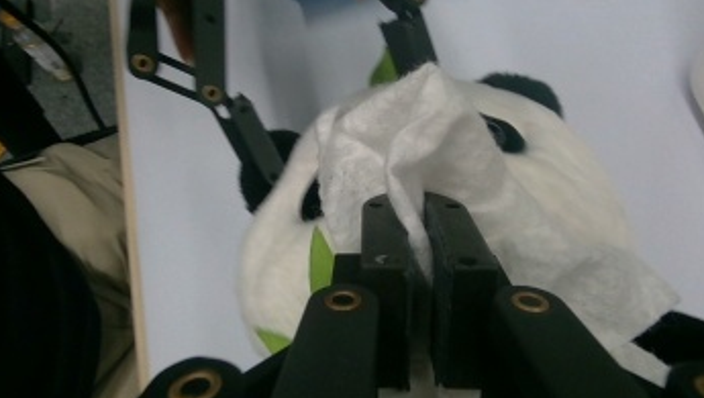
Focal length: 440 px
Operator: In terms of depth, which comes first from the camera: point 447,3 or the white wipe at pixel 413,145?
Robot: The white wipe at pixel 413,145 is closer.
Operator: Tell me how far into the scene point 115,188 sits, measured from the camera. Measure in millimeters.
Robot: Roughly 373 mm from the viewpoint.
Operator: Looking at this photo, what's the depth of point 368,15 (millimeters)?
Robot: Looks like 290 mm.
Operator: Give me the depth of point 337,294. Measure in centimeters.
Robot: About 7.4 cm from the camera.
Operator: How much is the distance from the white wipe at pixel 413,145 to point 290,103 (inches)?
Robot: About 7.1 in.
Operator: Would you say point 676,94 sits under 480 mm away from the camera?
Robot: yes
